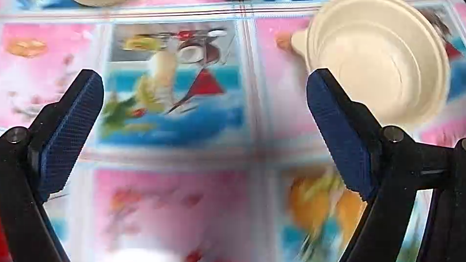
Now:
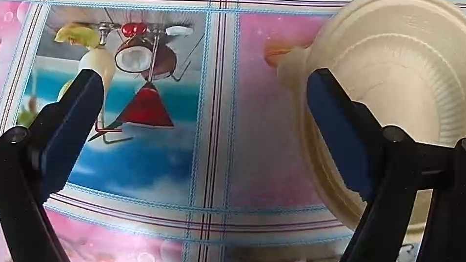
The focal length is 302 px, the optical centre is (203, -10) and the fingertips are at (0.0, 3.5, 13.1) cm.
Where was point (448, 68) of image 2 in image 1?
[400, 41]
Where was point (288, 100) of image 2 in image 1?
[296, 69]
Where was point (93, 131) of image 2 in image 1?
[170, 106]
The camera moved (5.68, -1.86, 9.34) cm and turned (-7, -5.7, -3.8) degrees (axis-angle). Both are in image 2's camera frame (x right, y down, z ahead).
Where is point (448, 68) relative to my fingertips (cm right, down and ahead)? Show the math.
Same point in image 1: (400, 41)
Lens distortion: too large to triangulate
Depth by eye ≈ 14.7 cm
Right of the camera ≈ 16.4 cm
Down from the camera ≈ 5.2 cm
From the fingertips = (right, down, depth) − fingertips = (16.4, 5.2, 14.7) − (0.0, 3.5, 13.1) = (16.4, 1.7, 1.6) cm
Between the fingers? no
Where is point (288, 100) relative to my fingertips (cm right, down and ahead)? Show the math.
Same point in image 1: (296, 69)
Lens distortion: large, but it has little effect on this depth
With the camera's turn undone = (296, 69) rotated by (7, 5.7, 3.8) degrees = (323, 40)
Parallax in y = 40 − 100 = -60 px
Pixels from centre = 40 − (-10) = 50 px
Depth = (focal length × move down − pixels from centre × move ahead) ÷ parallax = (302 × (-1.86) − 50 × 9.34) ÷ (-60) = (-561.72 − 467) ÷ (-60) = -1028.72 ÷ (-60) = 17.1 cm
Right of the camera ≈ 5.2 cm
Down from the camera ≈ 6.8 cm
From the fingertips = (right, down, depth) − fingertips = (5.2, 6.8, 17.1) − (0.0, 3.5, 13.1) = (5.2, 3.3, 4.0) cm
Between the fingers? no
